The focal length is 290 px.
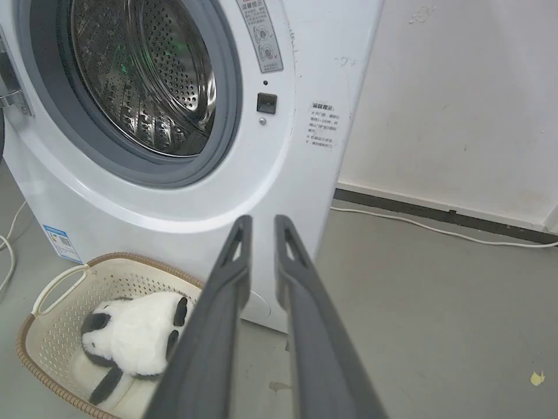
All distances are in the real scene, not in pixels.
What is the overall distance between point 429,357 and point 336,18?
648 millimetres

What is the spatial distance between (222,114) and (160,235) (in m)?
0.263

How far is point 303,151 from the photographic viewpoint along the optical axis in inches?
12.93

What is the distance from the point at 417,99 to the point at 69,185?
828 mm

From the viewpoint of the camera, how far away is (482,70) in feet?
2.270

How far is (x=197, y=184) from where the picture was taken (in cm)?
42.7

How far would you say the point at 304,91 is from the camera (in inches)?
11.42

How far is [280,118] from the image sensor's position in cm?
33.1

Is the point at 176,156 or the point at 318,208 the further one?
the point at 176,156

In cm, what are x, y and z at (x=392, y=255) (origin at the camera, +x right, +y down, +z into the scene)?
(31.2, 12.6, 81.6)

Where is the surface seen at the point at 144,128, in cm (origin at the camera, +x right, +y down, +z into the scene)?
(-26.7, -16.0, 54.0)

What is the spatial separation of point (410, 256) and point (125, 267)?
28.57 inches

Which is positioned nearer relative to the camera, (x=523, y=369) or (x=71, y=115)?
(x=71, y=115)

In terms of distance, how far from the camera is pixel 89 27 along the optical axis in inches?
16.22

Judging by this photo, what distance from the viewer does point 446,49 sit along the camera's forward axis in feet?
2.252

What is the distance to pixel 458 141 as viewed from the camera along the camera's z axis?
79.6 centimetres

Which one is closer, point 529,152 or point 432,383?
point 432,383
